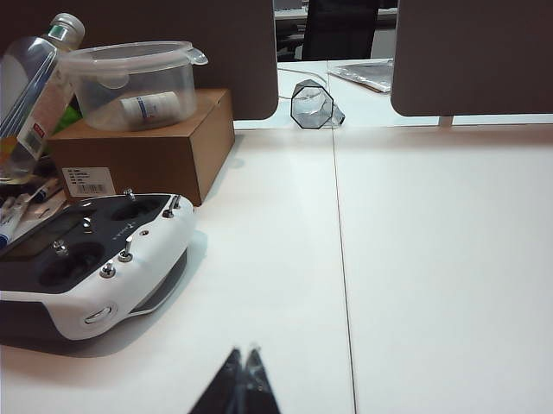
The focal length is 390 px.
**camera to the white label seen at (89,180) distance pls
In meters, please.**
0.492 meters

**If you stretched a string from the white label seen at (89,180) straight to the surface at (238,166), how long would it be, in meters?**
0.209 meters

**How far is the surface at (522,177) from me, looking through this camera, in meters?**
0.527 meters

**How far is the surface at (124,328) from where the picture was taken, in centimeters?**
32.4 centimeters

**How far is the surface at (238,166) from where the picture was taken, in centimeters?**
60.4 centimeters

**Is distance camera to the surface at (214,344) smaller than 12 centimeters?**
No

